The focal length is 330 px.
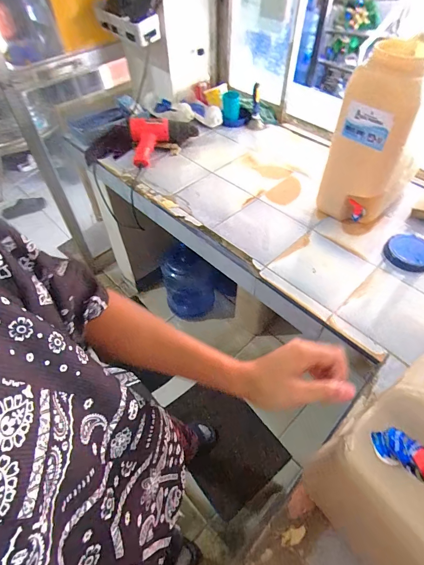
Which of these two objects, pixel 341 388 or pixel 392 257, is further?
pixel 392 257

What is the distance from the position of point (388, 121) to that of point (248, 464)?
4.256ft

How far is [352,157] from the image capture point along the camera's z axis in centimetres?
75.3

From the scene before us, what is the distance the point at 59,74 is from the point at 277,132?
0.821m

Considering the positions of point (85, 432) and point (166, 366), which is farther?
point (166, 366)

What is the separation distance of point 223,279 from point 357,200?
0.878 metres

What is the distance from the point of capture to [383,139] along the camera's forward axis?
701mm

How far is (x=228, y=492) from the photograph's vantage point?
127.5 centimetres

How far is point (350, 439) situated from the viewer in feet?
1.077

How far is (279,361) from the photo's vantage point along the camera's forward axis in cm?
37.8

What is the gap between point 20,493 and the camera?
0.689 ft

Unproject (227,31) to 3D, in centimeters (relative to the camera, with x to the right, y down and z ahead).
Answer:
(5.9, -93.3, 122.3)

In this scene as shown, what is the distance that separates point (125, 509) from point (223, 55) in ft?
4.809

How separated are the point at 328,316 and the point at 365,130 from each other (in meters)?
0.419

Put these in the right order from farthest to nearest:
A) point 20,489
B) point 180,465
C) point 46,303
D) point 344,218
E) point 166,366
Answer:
1. point 344,218
2. point 180,465
3. point 166,366
4. point 46,303
5. point 20,489

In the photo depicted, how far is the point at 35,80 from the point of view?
115.9cm

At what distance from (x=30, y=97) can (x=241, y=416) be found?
1.785m

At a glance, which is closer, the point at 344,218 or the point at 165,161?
the point at 344,218

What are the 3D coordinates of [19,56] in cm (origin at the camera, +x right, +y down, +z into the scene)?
(-64.6, -75.9, 111.6)

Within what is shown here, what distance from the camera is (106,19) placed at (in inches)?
44.44

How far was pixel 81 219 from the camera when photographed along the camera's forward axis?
2531 mm

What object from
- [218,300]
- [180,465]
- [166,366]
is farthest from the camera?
[218,300]

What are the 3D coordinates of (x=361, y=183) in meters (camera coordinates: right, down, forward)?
(0.370, -0.243, 0.800)
